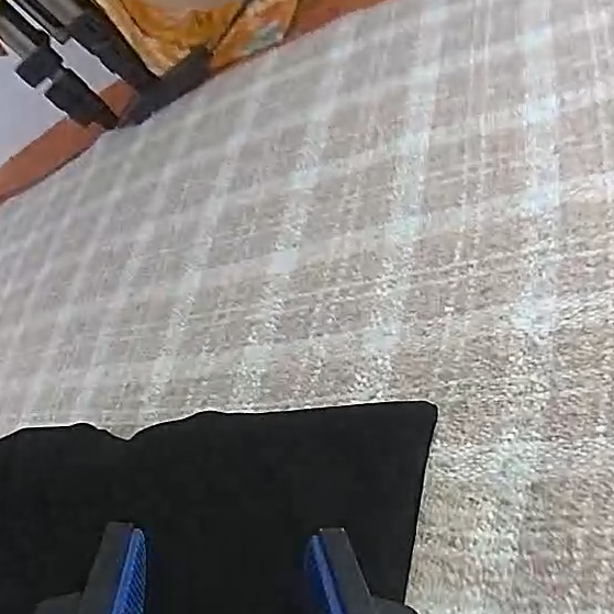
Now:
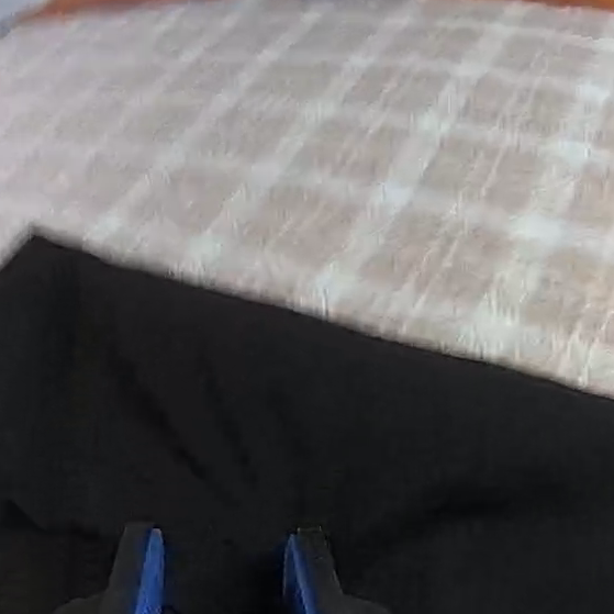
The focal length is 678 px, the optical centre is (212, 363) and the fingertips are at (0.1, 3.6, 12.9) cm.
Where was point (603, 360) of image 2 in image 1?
[331, 347]
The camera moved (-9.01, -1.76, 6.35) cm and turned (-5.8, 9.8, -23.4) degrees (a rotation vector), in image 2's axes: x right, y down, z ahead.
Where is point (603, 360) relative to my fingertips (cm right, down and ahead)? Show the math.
Match in image 1: (331, 347)
Lens distortion: too large to triangulate
Estimated depth ≈ 14.6 cm
Right of the camera ≈ 9.6 cm
Down from the camera ≈ -0.1 cm
From the fingertips = (right, down, depth) − fingertips = (9.6, -0.1, 14.6) − (0.1, 3.6, 12.9) = (9.5, -3.7, 1.7) cm
Between the fingers? no
